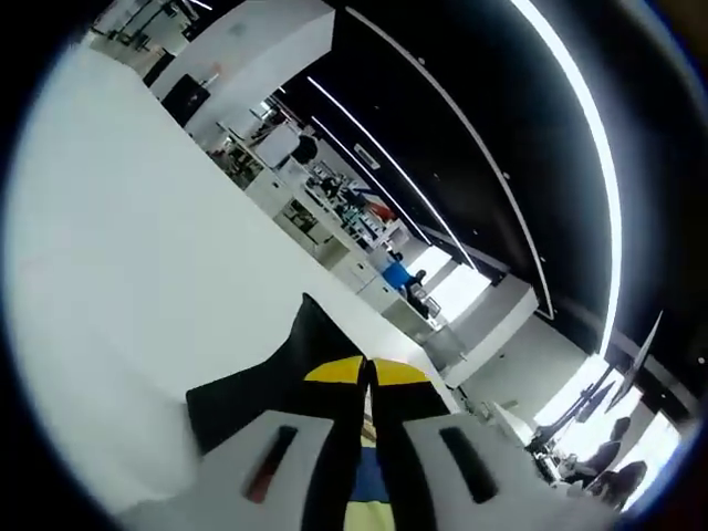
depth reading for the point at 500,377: 3.87 m
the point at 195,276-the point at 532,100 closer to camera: the point at 195,276
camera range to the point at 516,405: 2.23 m
